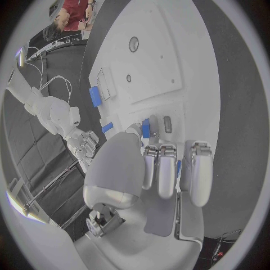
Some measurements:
Work out how far the task board at <163, 62> is from pixel <150, 80>.
About 3.1 centimeters apart.

Work out how far pixel <181, 106> is from pixel <121, 87>.
About 13.4 centimeters apart.

Work out how far pixel <175, 89> is from pixel <83, 88>.
About 55.5 centimeters apart.

Work out how far pixel <188, 64> is from pixel <168, 115>.
About 6.6 centimeters apart.

quick q: the task board at <163, 62> under 6 centimeters from the cam? (Y/N)
N

